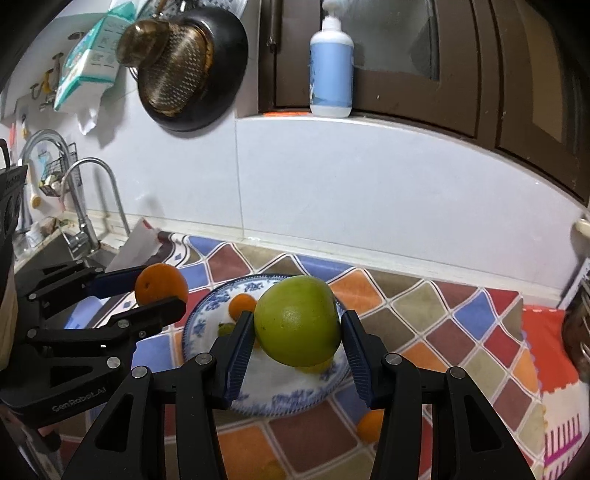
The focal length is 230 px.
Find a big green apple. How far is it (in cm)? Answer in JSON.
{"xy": [298, 320], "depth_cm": 9.7}
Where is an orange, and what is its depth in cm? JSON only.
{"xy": [161, 283], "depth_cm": 13.0}
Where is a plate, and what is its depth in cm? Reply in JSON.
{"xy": [291, 401], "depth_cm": 19.6}
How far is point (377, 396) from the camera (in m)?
0.061
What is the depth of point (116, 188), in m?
0.301
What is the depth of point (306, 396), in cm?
20.0
